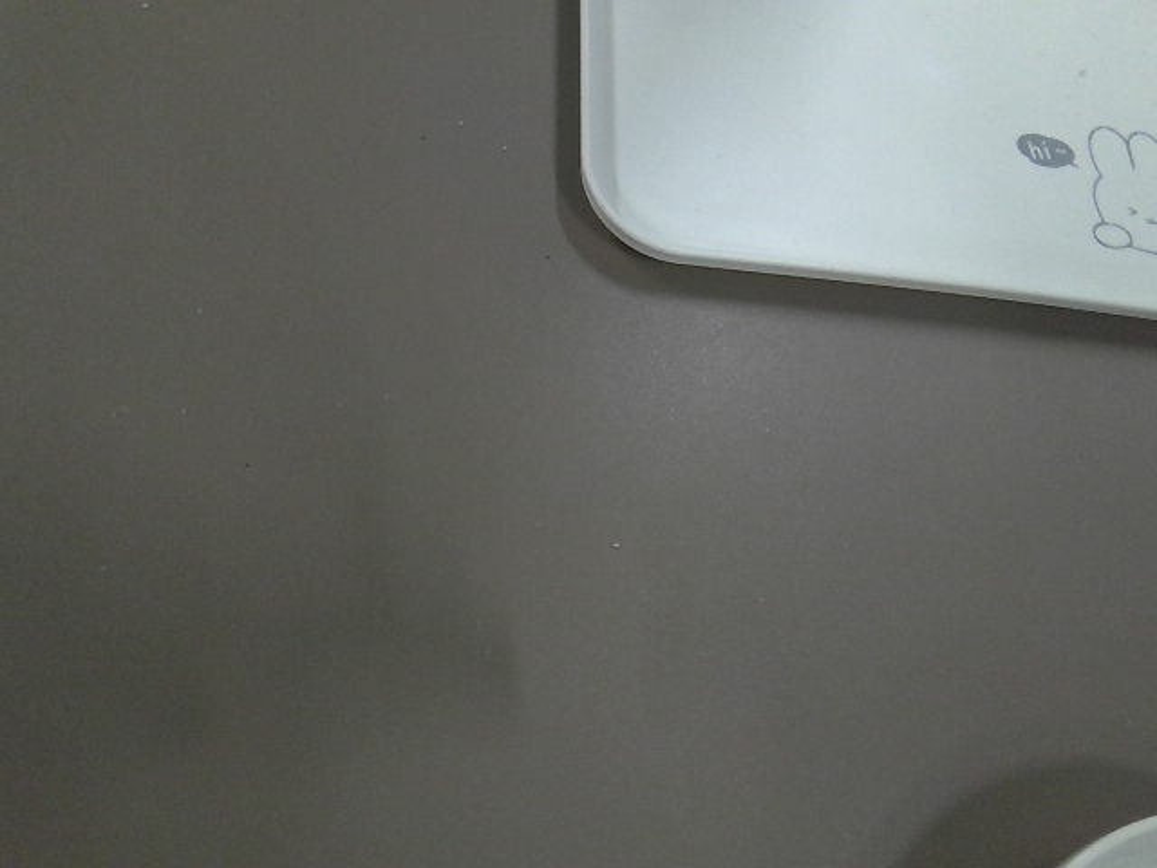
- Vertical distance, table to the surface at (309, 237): 0.0 cm.
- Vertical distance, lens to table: 24.6 cm.
